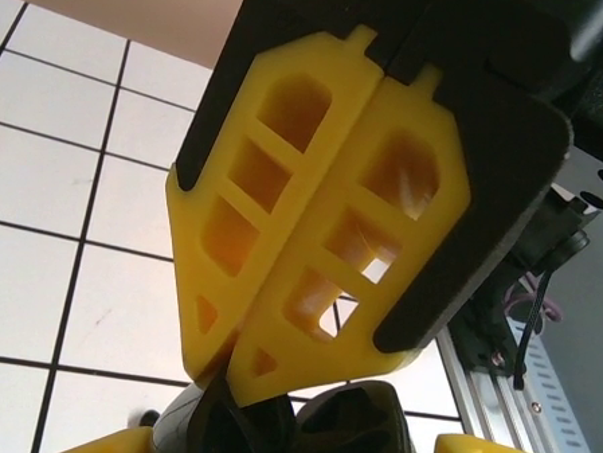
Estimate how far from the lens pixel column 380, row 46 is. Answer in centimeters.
That's 7.5 centimeters.
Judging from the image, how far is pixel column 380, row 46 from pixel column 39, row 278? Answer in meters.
It's about 0.318 meters.
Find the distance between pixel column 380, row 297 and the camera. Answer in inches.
Approximately 3.0 inches.
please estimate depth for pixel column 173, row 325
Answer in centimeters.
That's 35.3 centimeters.
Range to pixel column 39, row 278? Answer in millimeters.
333 millimeters, roughly.
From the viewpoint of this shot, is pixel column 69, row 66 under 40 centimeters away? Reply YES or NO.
NO.
